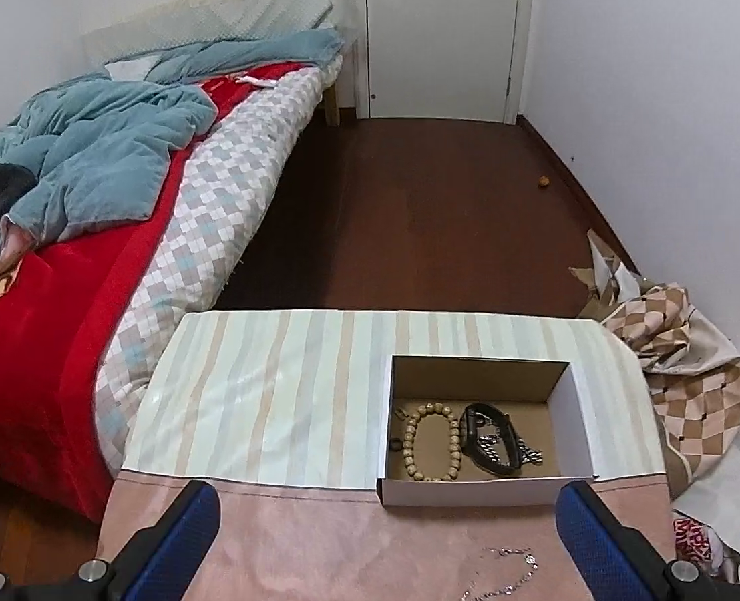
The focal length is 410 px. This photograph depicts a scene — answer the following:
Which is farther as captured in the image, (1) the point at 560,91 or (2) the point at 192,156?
(1) the point at 560,91

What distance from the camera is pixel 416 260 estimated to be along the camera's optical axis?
4.146ft

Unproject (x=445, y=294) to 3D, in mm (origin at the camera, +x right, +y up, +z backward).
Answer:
(213, 20, -1157)

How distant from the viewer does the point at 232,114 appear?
100.3 centimetres

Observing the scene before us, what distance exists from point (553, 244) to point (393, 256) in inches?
22.50

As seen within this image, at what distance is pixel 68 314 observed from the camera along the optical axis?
439mm

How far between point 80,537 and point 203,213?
0.758 m

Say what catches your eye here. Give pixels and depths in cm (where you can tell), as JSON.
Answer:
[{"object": "bead bracelet", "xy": [435, 452]}, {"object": "cardboard box", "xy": [483, 492], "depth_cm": 29.0}, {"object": "black watch", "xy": [490, 442], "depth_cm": 36.6}]

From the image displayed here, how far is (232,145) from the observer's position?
0.832m

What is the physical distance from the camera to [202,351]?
46.1 centimetres

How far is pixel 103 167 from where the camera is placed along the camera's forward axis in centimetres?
61.6

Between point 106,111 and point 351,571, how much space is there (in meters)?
1.107

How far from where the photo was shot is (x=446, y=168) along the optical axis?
1.725 meters

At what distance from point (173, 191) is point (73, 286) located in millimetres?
265

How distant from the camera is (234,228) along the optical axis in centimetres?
66.3

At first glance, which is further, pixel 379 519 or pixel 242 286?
pixel 242 286

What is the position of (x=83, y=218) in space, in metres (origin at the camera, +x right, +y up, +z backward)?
(-0.499, 0.164, -0.584)
